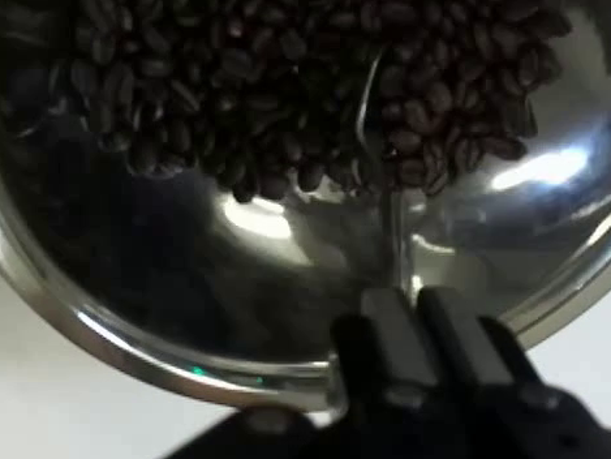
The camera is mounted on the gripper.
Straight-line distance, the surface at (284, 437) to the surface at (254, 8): 17.9 cm.
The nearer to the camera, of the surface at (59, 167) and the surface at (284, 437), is the surface at (284, 437).
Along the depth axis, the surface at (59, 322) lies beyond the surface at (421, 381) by 11.0 cm.
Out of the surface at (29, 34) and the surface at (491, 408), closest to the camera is the surface at (491, 408).
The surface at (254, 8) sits 27.3 cm from the camera.
